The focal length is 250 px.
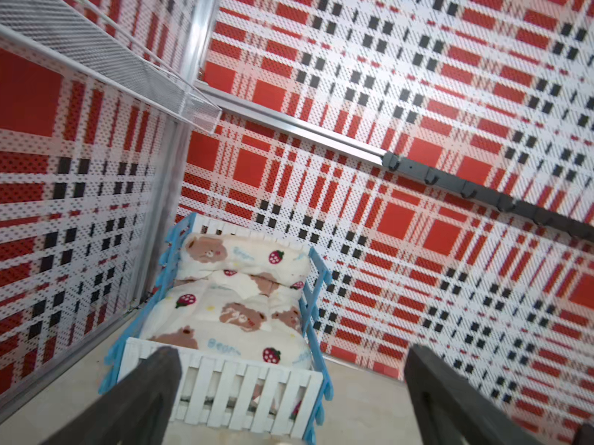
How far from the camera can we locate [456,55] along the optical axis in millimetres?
515

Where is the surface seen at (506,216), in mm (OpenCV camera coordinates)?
(473, -14, 581)

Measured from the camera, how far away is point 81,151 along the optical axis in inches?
13.51

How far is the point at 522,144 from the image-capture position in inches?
21.49

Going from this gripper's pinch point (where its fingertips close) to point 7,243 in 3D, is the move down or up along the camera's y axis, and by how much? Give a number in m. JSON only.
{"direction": "up", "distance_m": 0.026}

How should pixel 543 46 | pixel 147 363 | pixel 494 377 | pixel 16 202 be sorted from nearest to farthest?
pixel 147 363
pixel 16 202
pixel 543 46
pixel 494 377

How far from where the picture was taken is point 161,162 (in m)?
0.53

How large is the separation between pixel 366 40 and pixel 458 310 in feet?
2.03

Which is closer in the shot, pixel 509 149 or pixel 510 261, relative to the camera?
pixel 509 149

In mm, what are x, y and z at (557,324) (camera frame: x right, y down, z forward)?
(625, 230, 623)

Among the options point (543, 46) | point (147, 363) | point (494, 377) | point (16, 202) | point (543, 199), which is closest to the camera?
point (147, 363)

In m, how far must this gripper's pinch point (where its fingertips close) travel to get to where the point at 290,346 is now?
0.37

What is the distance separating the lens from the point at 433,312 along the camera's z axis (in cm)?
63.7

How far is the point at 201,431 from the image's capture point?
0.34m

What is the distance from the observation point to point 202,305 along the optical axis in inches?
17.26

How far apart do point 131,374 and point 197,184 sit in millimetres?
560

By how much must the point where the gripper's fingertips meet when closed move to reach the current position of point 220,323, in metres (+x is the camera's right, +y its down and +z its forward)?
(-0.125, 0.109, 0.322)

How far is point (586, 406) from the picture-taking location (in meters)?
0.64

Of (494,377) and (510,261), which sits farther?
(494,377)

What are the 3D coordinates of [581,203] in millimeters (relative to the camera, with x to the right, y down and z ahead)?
(622, -40, 566)

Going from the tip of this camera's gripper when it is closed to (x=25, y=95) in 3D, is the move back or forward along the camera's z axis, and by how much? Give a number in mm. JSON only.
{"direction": "forward", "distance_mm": 161}

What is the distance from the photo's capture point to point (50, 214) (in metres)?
0.33

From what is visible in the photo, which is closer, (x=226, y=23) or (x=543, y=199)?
(x=226, y=23)

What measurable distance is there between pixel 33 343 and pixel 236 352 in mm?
299

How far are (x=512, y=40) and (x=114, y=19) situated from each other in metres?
0.71

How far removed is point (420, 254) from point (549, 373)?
1.414 feet

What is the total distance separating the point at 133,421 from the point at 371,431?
512 mm
